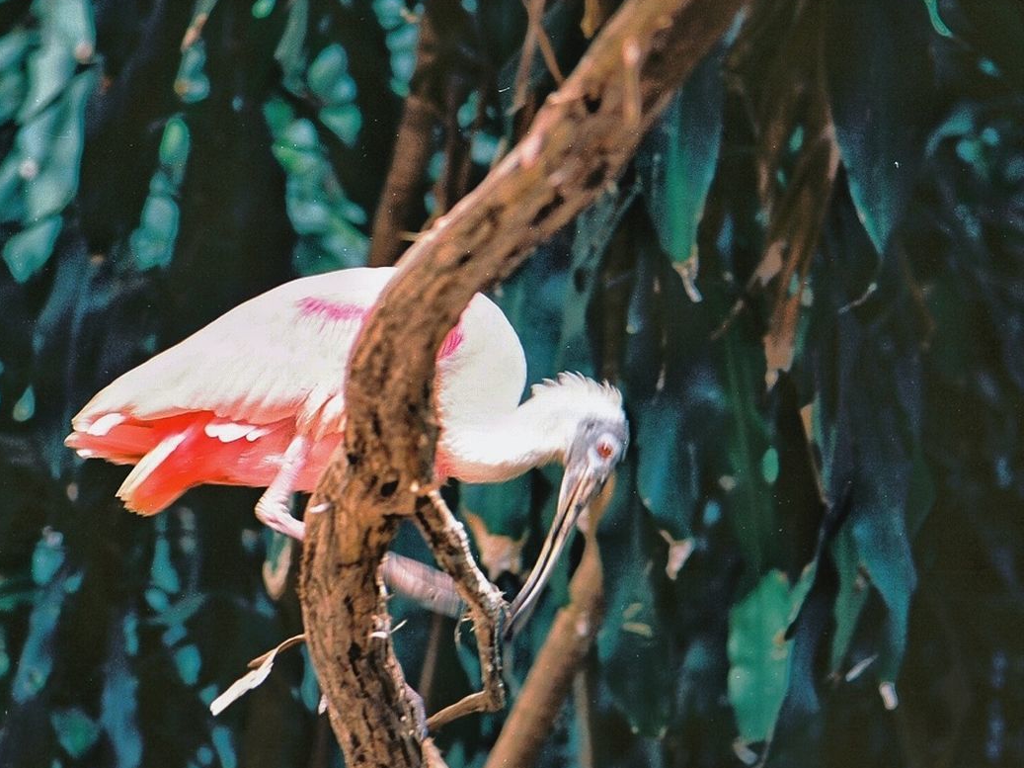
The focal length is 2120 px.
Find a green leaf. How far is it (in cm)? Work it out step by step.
Position in the image: (685, 166)
Endpoints: (688, 296), (706, 57)
Size in pixels = √((706 − 688)² + (296 − 57)²) = 240 px
True size ≈ 25.0 cm
Depth = focal length × true size ÷ size in pixels = 2120 × 25.0 ÷ 240 = 220.8 cm
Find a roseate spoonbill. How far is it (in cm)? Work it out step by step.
Position in the image: (298, 409)
Endpoints: (94, 397), (625, 424)
Size in pixels = √((625 − 94)² + (424 − 397)²) = 532 px
True size ≈ 50.0 cm
Depth = focal length × true size ÷ size in pixels = 2120 × 50.0 ÷ 532 = 199.2 cm
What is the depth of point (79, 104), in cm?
221.8
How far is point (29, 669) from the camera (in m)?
2.190
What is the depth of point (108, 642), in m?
2.191
